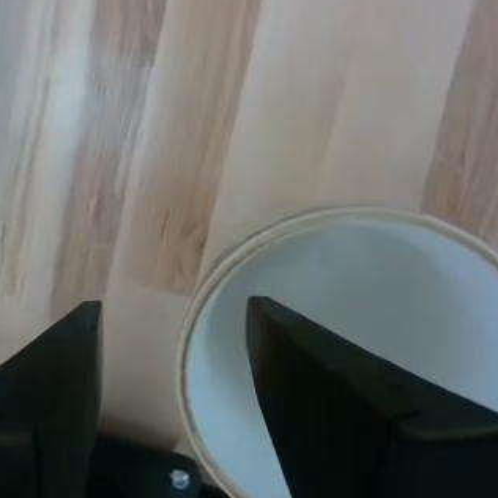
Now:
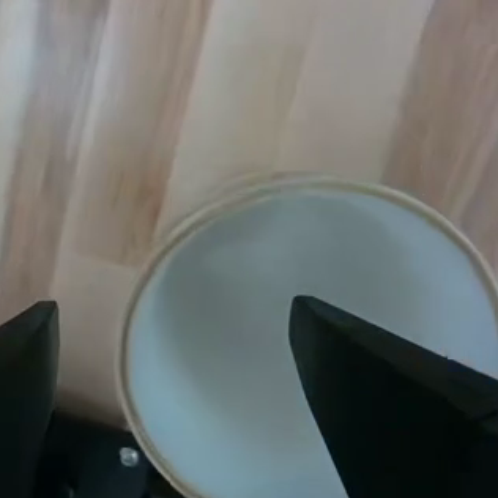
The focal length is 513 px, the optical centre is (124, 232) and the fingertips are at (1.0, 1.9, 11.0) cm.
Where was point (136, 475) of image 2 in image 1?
[186, 497]
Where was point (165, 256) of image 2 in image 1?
[219, 281]
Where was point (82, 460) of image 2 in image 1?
[132, 484]
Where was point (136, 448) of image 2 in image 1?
[188, 469]
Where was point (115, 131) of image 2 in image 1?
[161, 169]
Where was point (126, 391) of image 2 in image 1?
[187, 409]
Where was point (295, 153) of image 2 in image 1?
[335, 187]
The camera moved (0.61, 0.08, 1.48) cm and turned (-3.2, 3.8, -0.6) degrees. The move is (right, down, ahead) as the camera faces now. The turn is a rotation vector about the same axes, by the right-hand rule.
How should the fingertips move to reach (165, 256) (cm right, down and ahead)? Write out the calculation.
Match in image 1: (219, 281)
Lens distortion: small
With the camera's turn undone = (219, 281) rotated by (3.2, -3.8, 0.6) degrees = (184, 253)
Shift in x = 184 - 165 = 19 px
Pixels from centre = 184 - 124 = 60 px
Depth = (focal length × move right - pixels from centre × move ahead) / shift = (513 × 0.61 - 60 × 1.48) / 19 = (312.93 - 88.8) / 19 = 224.13 / 19 = 11.8 cm
Right of the camera = (x - centre x) × depth / focal length = (165 - 124) × 11.8 / 513 = 0.9 cm
Down from the camera = (y - centre y) × depth / focal length = (256 - 232) × 11.8 / 513 = 0.6 cm
From the fingertips = (right, down, depth) - fingertips = (0.9, 0.6, 11.8) - (1.0, 1.9, 11.0) = (-0.1, -1.3, 0.8) cm
Would the fingertips close on that exact spot? maybe
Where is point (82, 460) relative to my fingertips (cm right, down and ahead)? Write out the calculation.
Match in image 1: (132, 484)
Lens distortion: small
With the camera's turn undone = (132, 484) rotated by (3.2, -3.8, 0.6) degrees = (96, 450)
Shift in x = 96 - 82 = 14 px
Pixels from centre = 96 - 124 = -28 px
Depth = (focal length × move right - pixels from centre × move ahead) / shift = (513 × 0.61 - (-28) × 1.48) / 14 = (312.93 - (-41.44)) / 14 = 354.37 / 14 = 25.3 cm
Right of the camera ≈ -2.1 cm
Down from the camera ≈ 11.4 cm
From the fingertips = (right, down, depth) - fingertips = (-2.1, 11.4, 25.3) - (1.0, 1.9, 11.0) = (-3.1, 9.5, 14.3) cm
Would the fingertips close on that exact spot? no
